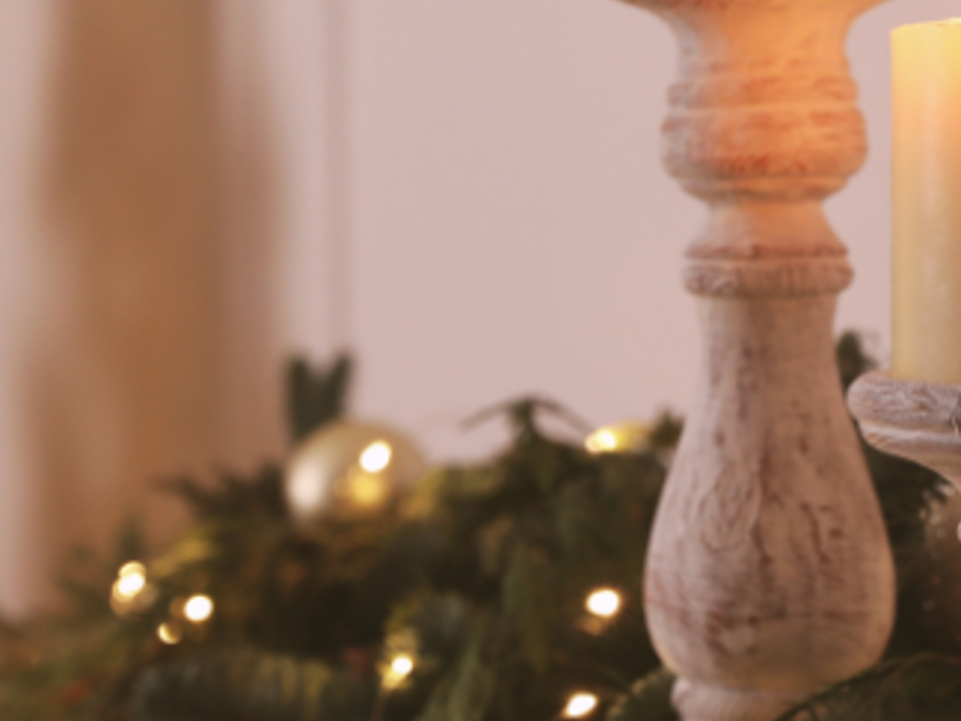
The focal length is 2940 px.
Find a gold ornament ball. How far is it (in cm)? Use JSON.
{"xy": [351, 470], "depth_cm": 101.6}
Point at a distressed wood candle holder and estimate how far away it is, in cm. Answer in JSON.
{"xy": [763, 289], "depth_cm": 68.9}
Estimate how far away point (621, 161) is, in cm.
110.3
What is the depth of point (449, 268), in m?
1.240
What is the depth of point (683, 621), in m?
0.691
